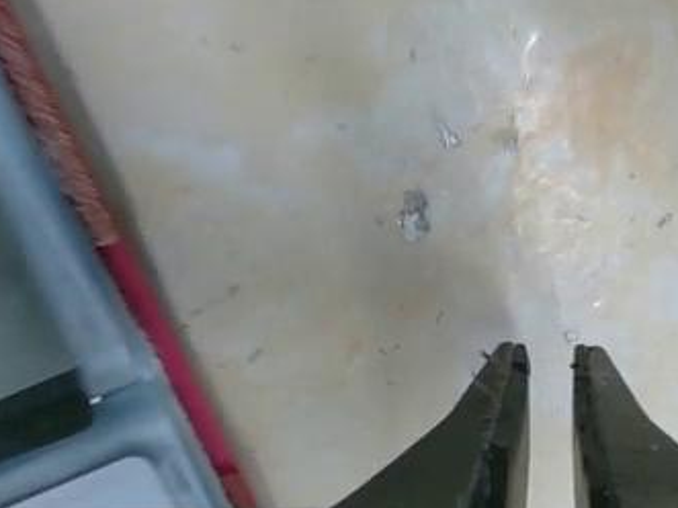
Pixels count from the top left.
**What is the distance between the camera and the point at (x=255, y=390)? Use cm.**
It's about 15.7 centimetres away.

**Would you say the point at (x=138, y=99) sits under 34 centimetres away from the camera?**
Yes

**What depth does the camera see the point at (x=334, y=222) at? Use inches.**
I'd say 6.0 inches.

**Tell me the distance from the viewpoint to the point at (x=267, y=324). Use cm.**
It's roughly 15.4 centimetres from the lens.

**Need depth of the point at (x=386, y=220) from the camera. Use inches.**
Depth: 6.0 inches.

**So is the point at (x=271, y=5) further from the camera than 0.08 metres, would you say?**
Yes

